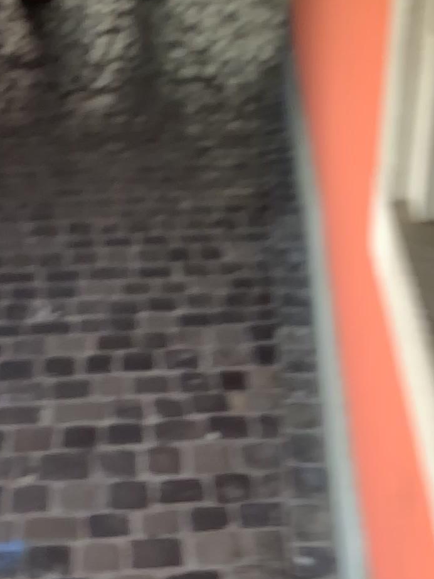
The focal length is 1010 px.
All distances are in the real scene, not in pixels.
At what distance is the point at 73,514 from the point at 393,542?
867mm

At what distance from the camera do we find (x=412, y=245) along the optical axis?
4.23 feet

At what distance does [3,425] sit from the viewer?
237 cm

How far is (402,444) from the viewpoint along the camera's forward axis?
4.53ft

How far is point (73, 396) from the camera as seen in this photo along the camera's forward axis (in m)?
2.46

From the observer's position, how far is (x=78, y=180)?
138 inches

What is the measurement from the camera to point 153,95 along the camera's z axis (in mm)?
4271

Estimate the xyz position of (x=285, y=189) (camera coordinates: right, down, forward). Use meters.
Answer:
(0.23, -0.34, 3.46)

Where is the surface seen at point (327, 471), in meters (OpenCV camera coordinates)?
(0.23, 0.38, 2.22)

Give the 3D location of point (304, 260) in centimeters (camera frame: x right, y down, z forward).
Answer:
(26, -9, 303)

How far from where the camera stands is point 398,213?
1339 millimetres

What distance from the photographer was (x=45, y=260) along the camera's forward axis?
3.02m

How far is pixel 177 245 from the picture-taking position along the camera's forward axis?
311 cm
